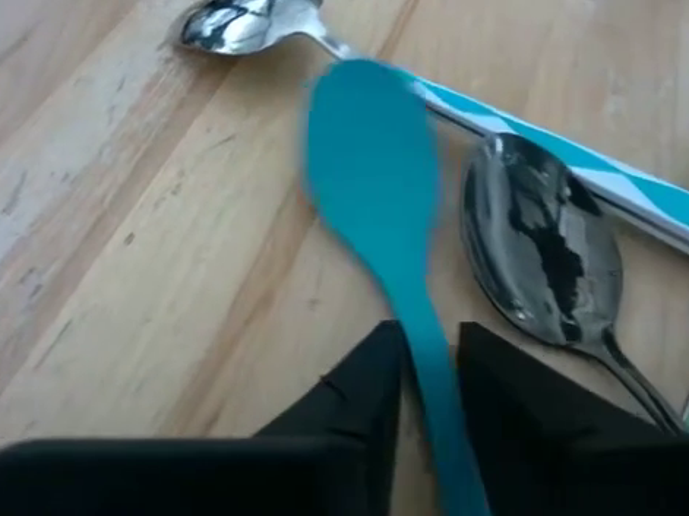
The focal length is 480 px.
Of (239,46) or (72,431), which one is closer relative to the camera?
(72,431)

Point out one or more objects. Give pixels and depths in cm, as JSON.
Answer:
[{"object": "dark spoon", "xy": [541, 258], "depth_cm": 9.1}, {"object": "teal spoon", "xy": [378, 155], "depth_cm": 10.3}]

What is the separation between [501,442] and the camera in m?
0.076

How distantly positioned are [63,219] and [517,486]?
0.307 ft

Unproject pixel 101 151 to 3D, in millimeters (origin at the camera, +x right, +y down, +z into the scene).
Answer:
(-49, -22, 100)

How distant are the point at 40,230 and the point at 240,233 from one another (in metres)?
0.037

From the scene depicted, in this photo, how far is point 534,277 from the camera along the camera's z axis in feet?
0.292

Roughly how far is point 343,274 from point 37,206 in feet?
0.198

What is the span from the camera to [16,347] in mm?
87

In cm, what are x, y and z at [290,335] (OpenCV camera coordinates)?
(-0.9, 1.4, 8.6)

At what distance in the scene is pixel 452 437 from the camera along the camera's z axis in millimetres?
84

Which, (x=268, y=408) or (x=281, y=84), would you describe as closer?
(x=268, y=408)

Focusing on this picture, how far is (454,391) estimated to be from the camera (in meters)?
0.085

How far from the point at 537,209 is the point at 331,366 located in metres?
0.052

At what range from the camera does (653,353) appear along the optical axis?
0.276 ft

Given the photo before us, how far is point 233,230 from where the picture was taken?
95mm

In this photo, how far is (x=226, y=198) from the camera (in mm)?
97
